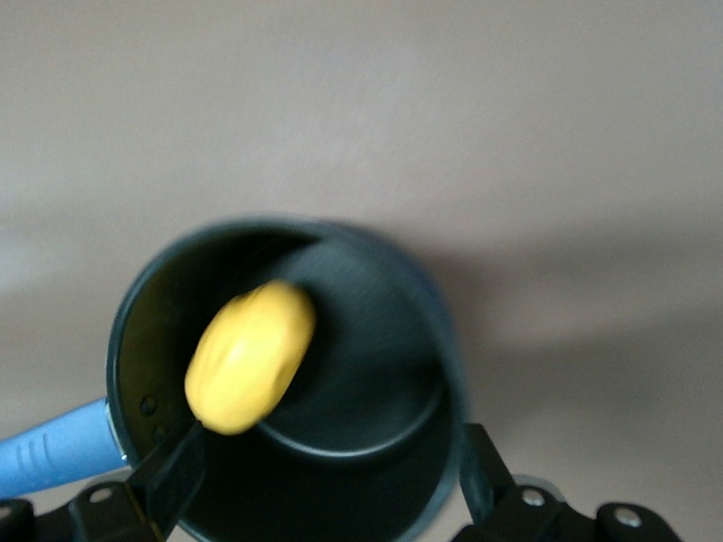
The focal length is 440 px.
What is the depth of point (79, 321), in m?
0.312
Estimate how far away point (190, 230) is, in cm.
28.3
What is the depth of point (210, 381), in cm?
20.6
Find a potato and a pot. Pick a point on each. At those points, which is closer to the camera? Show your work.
Potato: pixel (250, 356), depth ≈ 20.5 cm
Pot: pixel (362, 475), depth ≈ 23.4 cm
Depths: 20.5 < 23.4
Answer: potato
